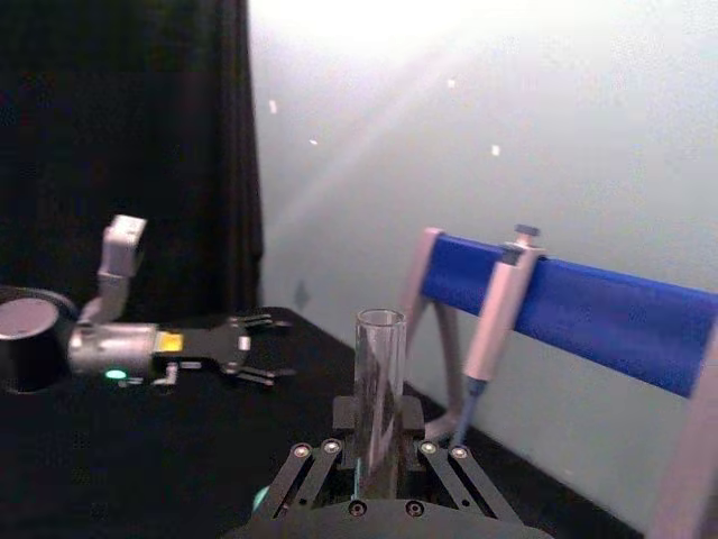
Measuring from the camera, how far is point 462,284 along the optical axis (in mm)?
435

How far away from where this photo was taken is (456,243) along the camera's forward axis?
0.450 metres

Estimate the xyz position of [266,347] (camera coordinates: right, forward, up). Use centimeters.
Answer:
(-16.6, 81.8, -14.4)

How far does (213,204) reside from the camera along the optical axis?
3.518ft

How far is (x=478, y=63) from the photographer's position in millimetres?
530

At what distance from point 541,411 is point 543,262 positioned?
0.741 feet

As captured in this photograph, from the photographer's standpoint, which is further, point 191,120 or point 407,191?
point 191,120

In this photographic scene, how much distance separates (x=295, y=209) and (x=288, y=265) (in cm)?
13.5

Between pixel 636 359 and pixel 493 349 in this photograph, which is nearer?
pixel 636 359

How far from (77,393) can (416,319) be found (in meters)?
0.503

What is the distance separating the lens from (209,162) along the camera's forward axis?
1044mm

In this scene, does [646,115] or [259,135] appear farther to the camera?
[259,135]

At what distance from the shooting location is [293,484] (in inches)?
4.76

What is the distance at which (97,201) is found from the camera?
92.3 centimetres

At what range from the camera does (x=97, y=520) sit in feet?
1.363

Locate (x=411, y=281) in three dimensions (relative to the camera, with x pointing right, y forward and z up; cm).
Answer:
(6.0, 48.3, -1.3)

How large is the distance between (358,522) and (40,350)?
0.444 meters

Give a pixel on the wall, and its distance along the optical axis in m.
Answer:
(370,46), 0.687 m
